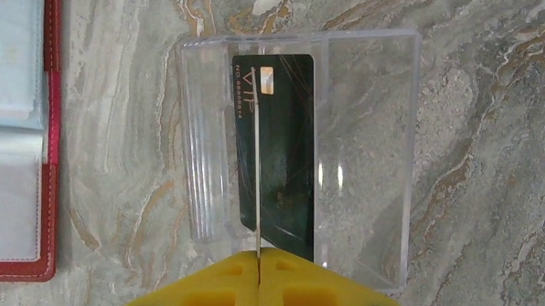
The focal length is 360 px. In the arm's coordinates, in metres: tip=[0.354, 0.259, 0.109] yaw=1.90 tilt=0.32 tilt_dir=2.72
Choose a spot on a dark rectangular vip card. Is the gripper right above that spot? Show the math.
Dark rectangular vip card: at (283, 75)
Where the gripper would land: (215, 164)
Offset right in the image ≈ 0.022 m
Offset up in the image ≈ 0.046 m
Image right, in the arm's axes = (cos(yaw), sin(yaw)) = (cos(1.90), sin(1.90)) = (-0.323, 0.946)
Image up, in the arm's axes = (-sin(yaw), cos(yaw)) = (-0.946, -0.323)
Move = offset right × image right + offset up × image up = 0.022 × (-0.323, 0.946) + 0.046 × (-0.946, -0.323) = (-0.051, 0.006) m
New position = tip + move = (0.354, 0.259) + (-0.051, 0.006) = (0.303, 0.265) m
Distance to move = √((-0.051)² + 0.006²) = 0.051 m
Lined up (within 0.02 m)? 0.051 ≥ 0.02, so no
